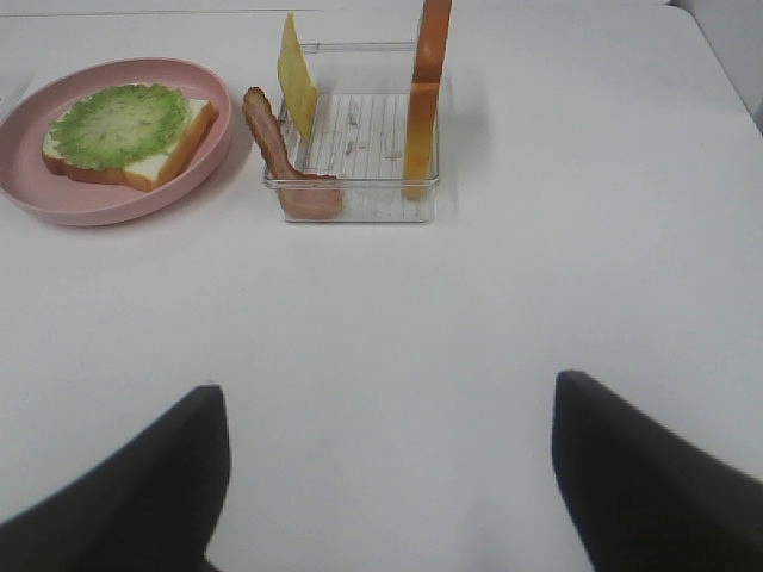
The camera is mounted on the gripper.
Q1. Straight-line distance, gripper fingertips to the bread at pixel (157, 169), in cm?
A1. About 42.1 centimetres

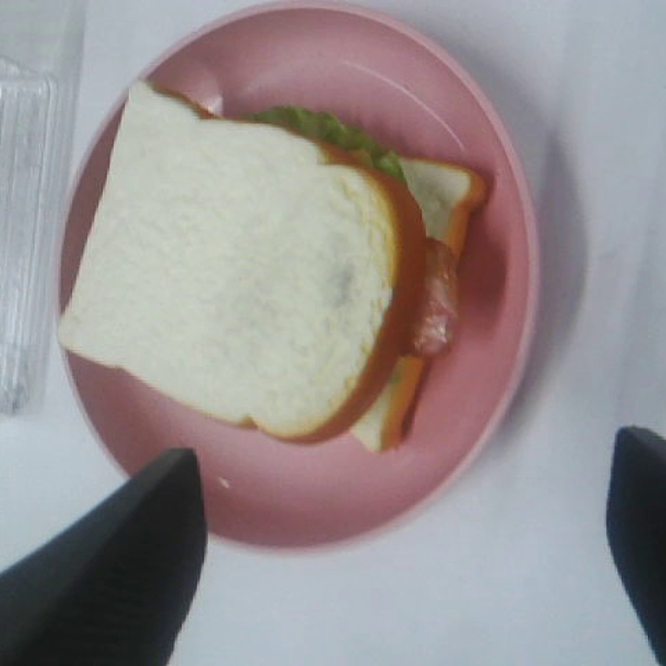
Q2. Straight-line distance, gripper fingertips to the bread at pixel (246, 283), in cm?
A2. About 12.1 centimetres

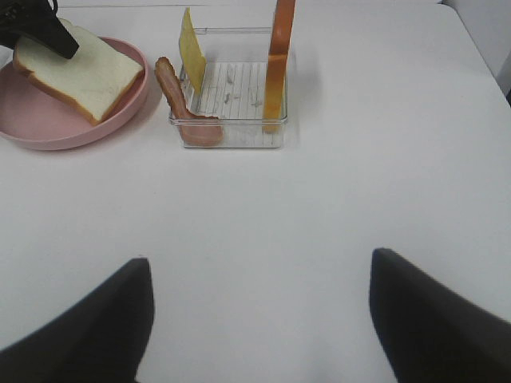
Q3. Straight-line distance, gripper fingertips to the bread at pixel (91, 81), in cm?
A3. About 43.5 centimetres

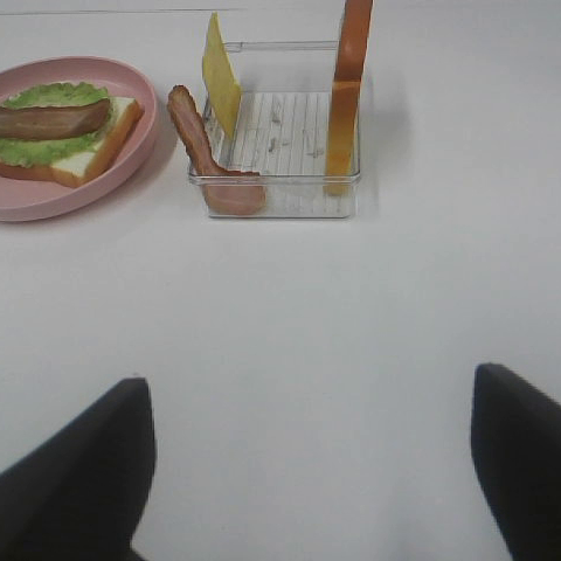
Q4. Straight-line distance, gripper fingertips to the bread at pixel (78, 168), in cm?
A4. About 42.1 centimetres

